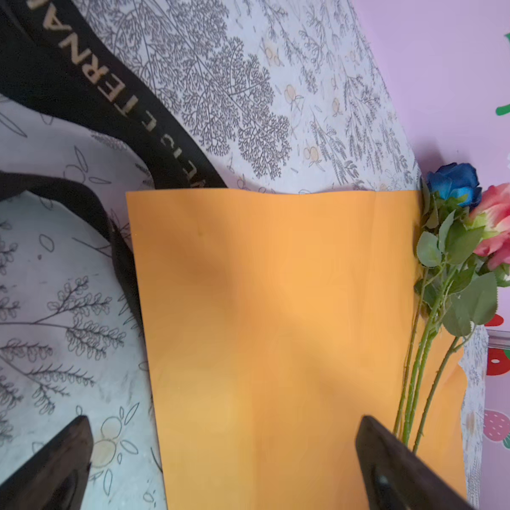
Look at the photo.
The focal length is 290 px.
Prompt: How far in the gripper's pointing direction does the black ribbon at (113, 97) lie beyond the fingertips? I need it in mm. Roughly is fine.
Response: 82 mm

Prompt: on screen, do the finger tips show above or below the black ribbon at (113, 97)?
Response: below

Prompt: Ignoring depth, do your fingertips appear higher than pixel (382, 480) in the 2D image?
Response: yes

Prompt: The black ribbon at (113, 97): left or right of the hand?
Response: left

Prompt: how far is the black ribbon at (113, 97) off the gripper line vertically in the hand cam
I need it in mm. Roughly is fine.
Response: up: 94 mm

